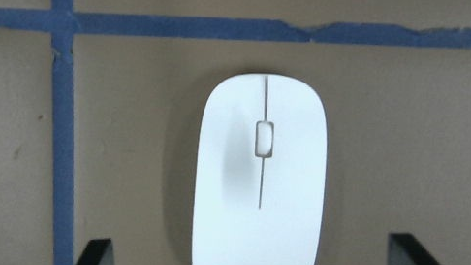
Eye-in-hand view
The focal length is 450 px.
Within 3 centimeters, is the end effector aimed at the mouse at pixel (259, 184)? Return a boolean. true
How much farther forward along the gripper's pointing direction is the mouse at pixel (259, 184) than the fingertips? 38 millimeters
